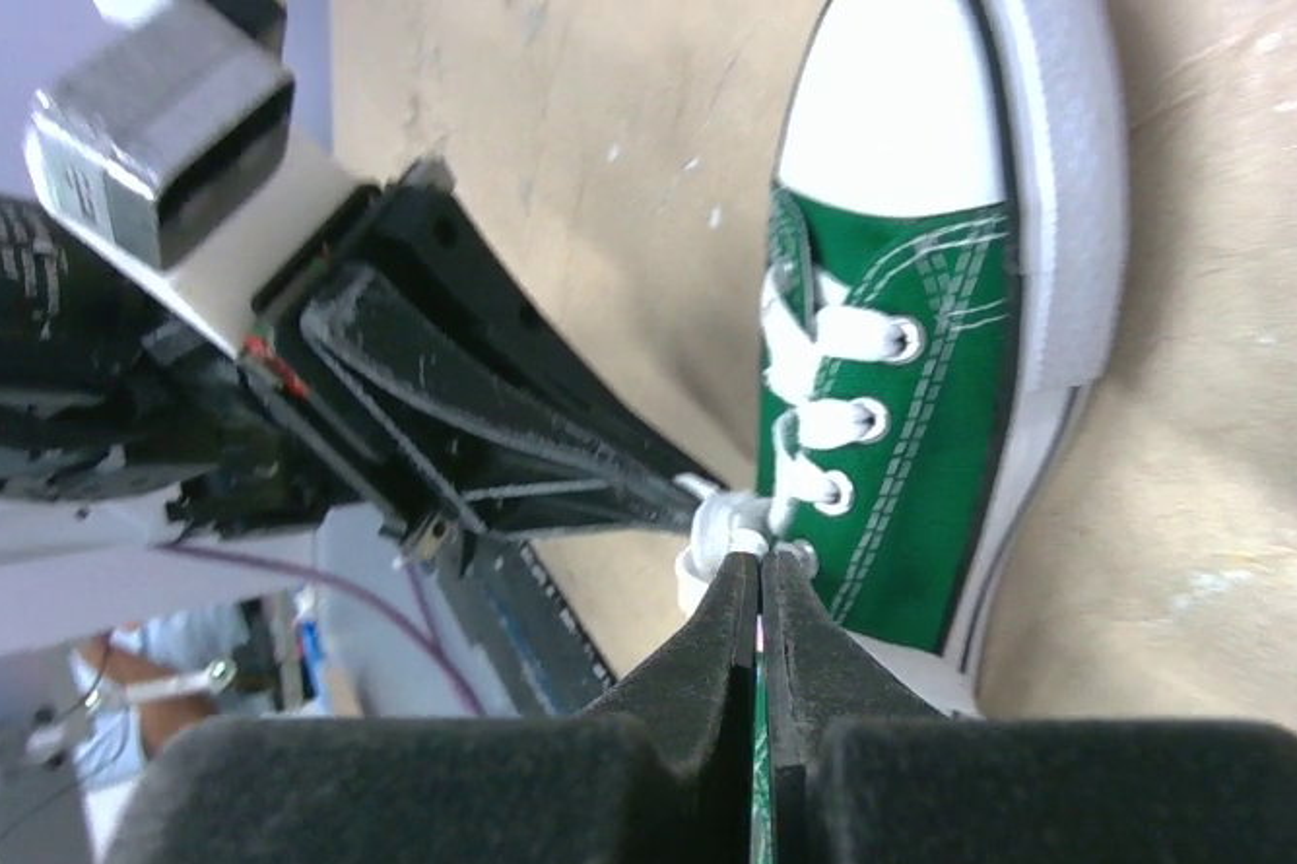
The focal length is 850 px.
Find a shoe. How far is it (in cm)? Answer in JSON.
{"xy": [938, 301], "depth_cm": 16.2}
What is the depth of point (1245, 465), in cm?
16.3
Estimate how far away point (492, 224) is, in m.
0.426
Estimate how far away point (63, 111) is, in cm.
15.0
